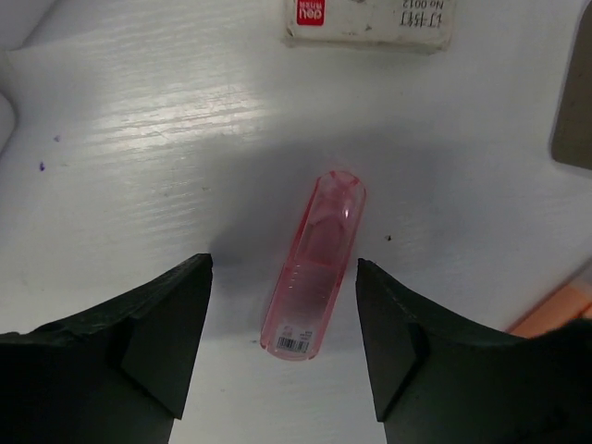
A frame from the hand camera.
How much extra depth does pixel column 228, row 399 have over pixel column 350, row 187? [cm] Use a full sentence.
Behind pixel column 350, row 187, at a greater camera distance, sits pixel column 228, row 399, by 4.3 cm.
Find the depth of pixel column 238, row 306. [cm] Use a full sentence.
The distance from the camera to pixel column 238, row 306 comes out to 16.5 cm.
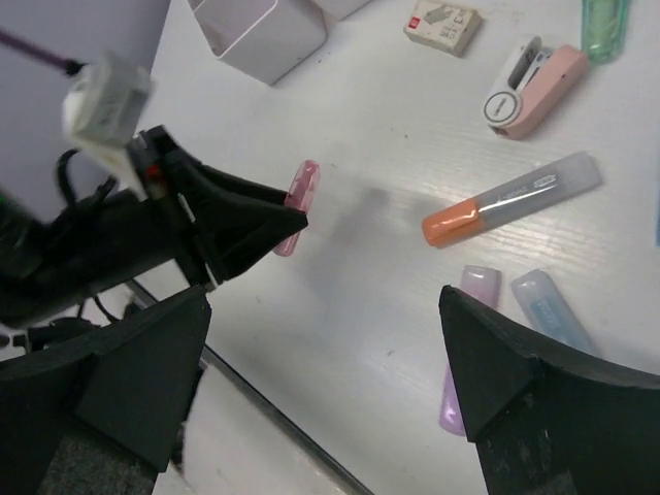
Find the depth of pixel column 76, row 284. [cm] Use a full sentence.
The distance from the camera to pixel column 76, row 284 comes out to 24.9 cm.
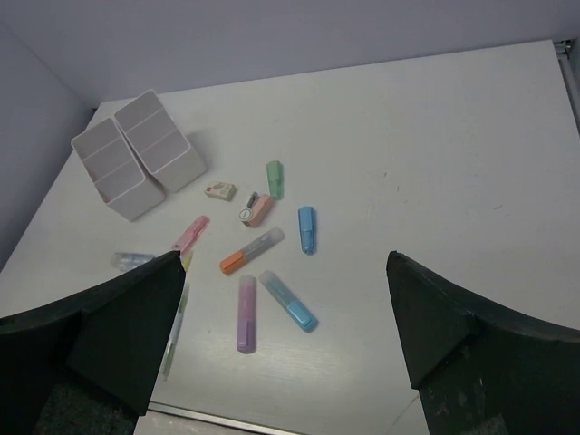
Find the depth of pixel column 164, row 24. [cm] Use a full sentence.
The distance from the camera to pixel column 164, row 24 comes out to 75.9 cm.
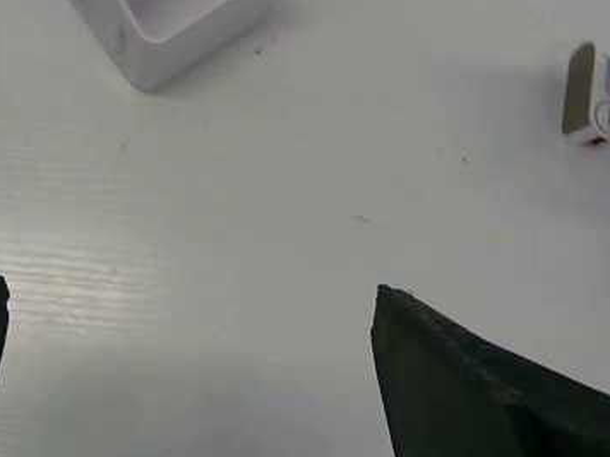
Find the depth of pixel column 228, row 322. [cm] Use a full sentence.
The distance from the camera to pixel column 228, row 322 comes out to 36.8 cm.
